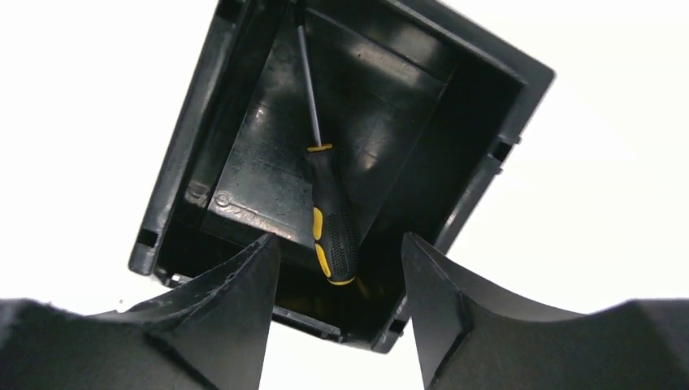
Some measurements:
the camera and the screwdriver at (329, 220) less than 9.8 cm apart?
Options: No | Yes
Answer:
No
Is it the surface at (346, 371) or the bin at (487, 122) that's closer to the camera?
Options: the surface at (346, 371) | the bin at (487, 122)
Answer:
the bin at (487, 122)
depth from camera for the surface at (201, 218)
Options: 20.8 cm | 39.0 cm | 11.1 cm | 73.0 cm
Answer:
20.8 cm
Need to know the nearer one: the surface at (252, 354) or the surface at (97, 105).
Options: the surface at (252, 354) | the surface at (97, 105)
Answer:
the surface at (252, 354)
Which one is more in the foreground, the surface at (56, 199) or the surface at (180, 305)?
Options: the surface at (180, 305) | the surface at (56, 199)
Answer:
the surface at (180, 305)
Camera distance of the surface at (663, 110)?
Options: 15.3 cm | 21.9 cm | 10.7 cm | 31.3 cm
Answer:
21.9 cm
